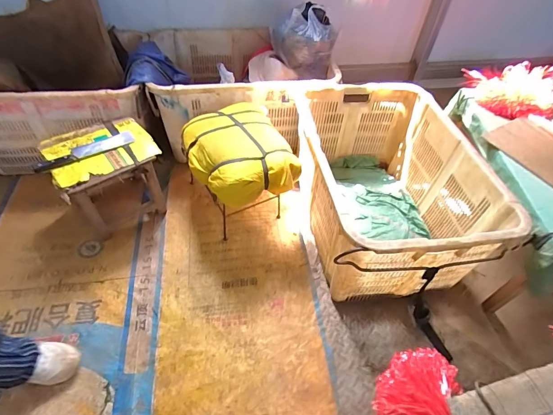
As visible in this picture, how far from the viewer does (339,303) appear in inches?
38.96

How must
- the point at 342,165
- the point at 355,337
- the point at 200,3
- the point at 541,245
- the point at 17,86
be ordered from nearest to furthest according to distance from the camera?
the point at 541,245
the point at 355,337
the point at 17,86
the point at 200,3
the point at 342,165

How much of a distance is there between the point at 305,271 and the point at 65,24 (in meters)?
1.162

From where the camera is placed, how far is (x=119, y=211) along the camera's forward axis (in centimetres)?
113.5

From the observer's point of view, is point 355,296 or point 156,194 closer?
point 355,296

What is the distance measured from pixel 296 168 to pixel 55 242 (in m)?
0.777

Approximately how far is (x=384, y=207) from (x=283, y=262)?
1.416 feet

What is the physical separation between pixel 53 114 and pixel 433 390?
119.4cm

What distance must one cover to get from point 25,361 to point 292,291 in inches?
25.41

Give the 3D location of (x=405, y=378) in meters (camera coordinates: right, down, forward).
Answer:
(0.220, 0.291, 0.591)

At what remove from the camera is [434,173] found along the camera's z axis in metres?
1.129

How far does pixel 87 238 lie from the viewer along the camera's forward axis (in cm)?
107.3

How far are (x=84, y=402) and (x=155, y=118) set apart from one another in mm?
807

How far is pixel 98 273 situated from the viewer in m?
1.007

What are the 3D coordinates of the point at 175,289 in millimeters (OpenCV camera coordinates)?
(-291, 237, 995)

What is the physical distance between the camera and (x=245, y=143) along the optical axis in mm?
949

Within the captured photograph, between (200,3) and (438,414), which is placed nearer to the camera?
(438,414)

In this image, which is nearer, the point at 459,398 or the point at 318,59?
the point at 459,398

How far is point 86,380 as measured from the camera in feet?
2.741

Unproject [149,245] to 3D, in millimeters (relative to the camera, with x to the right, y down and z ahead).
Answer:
(-400, 119, 1080)

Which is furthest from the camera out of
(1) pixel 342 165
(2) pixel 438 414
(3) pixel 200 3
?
(1) pixel 342 165

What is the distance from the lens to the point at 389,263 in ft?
2.616

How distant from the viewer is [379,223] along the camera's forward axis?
1164 mm
